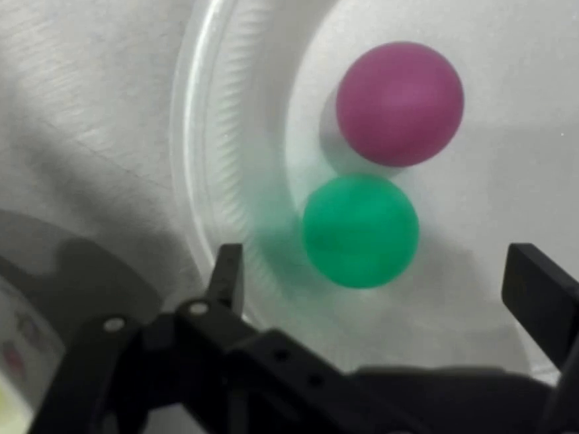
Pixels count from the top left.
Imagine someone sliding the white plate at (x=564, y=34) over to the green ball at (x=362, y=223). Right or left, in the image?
left
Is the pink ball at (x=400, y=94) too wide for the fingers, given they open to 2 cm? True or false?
true
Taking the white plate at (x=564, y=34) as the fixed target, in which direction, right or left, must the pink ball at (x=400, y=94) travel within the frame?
right
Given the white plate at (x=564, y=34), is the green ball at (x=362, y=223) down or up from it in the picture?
down
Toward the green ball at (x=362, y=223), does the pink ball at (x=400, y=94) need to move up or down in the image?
down
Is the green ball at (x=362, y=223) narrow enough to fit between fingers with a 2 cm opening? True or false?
false
